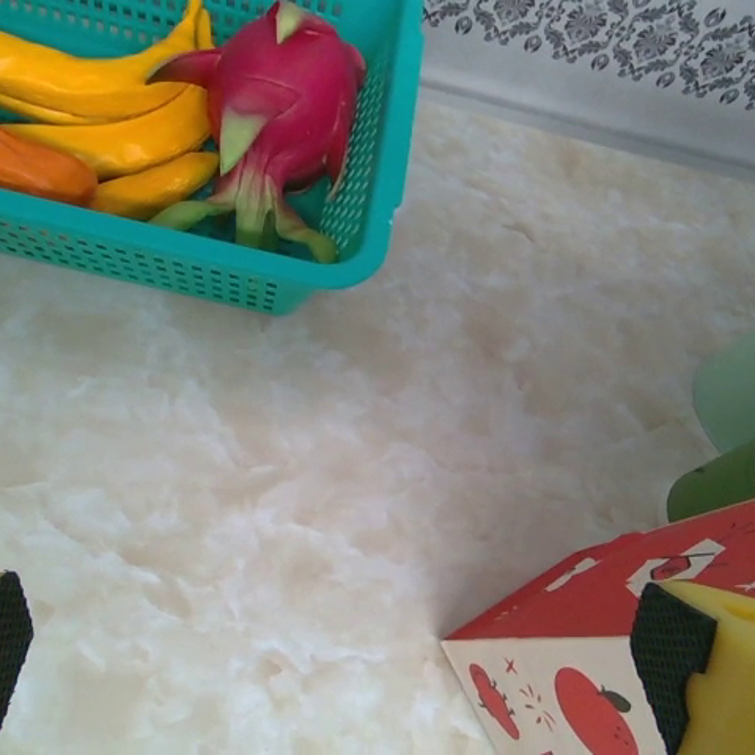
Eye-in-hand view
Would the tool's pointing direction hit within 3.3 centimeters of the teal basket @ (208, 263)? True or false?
False

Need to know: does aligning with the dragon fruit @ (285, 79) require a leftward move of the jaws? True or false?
True

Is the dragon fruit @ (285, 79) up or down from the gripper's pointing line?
Up

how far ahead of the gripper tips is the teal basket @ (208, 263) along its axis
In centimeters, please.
22.5 centimeters

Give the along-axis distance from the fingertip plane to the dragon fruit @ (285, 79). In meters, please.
0.329 meters

